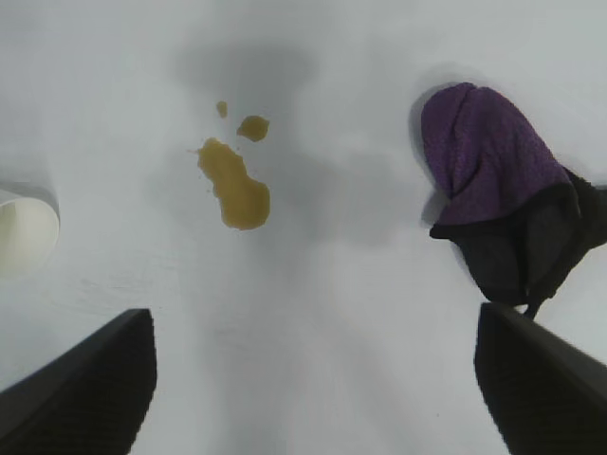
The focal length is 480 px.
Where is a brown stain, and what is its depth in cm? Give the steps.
Pixel: (234, 185)
Endpoints: (216, 138), (256, 228)
Span in pixels = √((256 − 216)² + (228 − 138)²) = 98 px
Physical span ≈ 7.3 cm
Depth = focal length × physical span ÷ span in pixels = 480 × 7.3 ÷ 98 = 35.8 cm
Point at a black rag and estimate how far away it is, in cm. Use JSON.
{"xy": [507, 203], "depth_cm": 25.4}
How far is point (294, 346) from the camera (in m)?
0.329
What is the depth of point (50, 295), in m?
0.404
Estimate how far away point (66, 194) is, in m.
0.403
